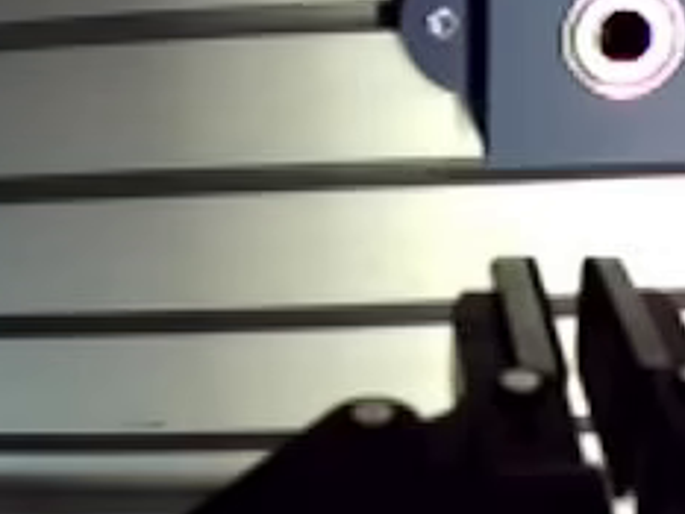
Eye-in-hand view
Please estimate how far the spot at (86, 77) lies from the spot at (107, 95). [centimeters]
0.8 centimeters

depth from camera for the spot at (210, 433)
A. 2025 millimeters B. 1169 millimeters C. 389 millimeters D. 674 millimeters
C

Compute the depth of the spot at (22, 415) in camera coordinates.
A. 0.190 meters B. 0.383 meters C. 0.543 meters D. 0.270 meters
B

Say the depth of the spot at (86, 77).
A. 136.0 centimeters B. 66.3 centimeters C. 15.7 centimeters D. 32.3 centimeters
D

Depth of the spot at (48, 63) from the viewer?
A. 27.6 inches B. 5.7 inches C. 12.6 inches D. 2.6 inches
C

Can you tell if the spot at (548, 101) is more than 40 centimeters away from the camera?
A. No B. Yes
A

